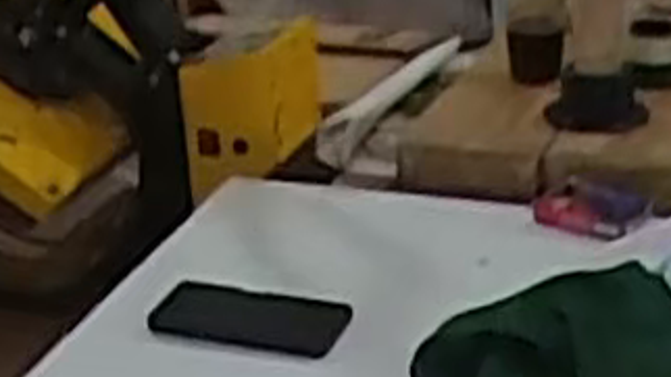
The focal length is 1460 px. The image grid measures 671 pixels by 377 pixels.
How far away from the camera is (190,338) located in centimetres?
120.1

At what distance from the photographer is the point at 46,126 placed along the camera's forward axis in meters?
1.656

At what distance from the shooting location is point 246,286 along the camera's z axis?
4.195 ft

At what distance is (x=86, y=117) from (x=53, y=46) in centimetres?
9.2

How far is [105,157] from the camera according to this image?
66.57 inches

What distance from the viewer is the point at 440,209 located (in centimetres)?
137.0

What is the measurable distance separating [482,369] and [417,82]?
30.05 inches

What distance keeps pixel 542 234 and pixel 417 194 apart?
12.7cm

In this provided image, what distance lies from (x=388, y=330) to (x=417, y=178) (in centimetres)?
18.6

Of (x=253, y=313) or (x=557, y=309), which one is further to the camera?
(x=253, y=313)

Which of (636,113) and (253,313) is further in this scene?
(636,113)

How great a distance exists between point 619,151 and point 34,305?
747 millimetres

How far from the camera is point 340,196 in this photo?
1369 millimetres

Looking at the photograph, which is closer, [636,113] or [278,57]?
[636,113]

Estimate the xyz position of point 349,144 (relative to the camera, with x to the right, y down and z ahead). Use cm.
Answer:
(1.6, -5.1, 169.5)

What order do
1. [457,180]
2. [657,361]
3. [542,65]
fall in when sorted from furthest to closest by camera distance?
[542,65], [457,180], [657,361]

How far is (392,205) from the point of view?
1.359 metres

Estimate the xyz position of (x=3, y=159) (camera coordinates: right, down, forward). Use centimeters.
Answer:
(-36.4, -3.2, 159.3)

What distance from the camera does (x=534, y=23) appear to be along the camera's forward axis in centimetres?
153.0

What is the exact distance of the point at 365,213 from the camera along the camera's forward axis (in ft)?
4.429

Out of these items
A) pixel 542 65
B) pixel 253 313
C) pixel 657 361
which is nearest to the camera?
pixel 657 361

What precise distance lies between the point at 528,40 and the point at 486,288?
1.035 ft

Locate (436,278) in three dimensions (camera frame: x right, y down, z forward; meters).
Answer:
(0.093, 0.083, 1.348)
